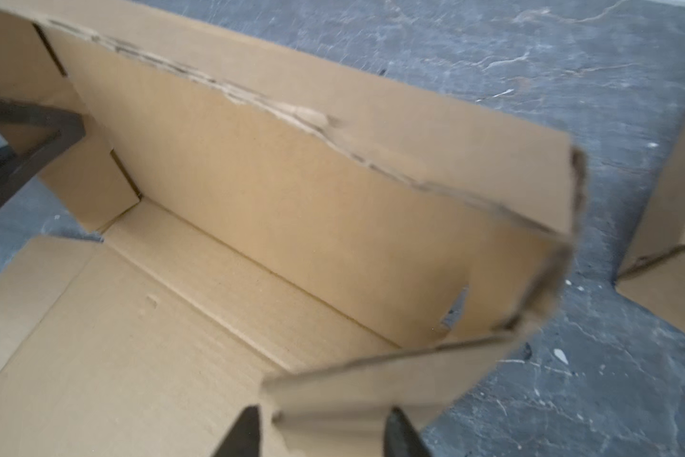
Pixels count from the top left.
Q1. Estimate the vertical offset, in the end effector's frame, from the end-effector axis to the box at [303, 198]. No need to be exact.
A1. You'd move 0.03 metres up.

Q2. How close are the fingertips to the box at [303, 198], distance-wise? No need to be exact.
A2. That's about 0.10 metres.

